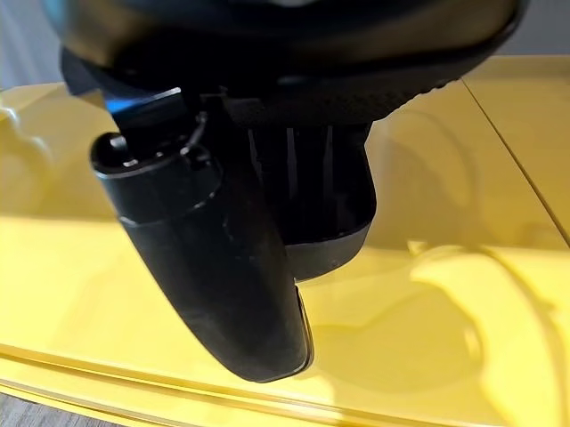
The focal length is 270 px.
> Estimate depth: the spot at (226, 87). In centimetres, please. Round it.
5 centimetres or so.
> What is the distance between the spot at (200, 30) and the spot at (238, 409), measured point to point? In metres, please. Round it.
My estimate is 0.15 metres.
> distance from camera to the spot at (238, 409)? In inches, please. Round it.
5 inches or so.
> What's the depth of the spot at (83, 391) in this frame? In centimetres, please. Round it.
I'd estimate 14 centimetres.
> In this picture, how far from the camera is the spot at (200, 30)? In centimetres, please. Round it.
It's roughly 4 centimetres from the lens.
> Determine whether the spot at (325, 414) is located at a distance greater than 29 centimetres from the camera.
no
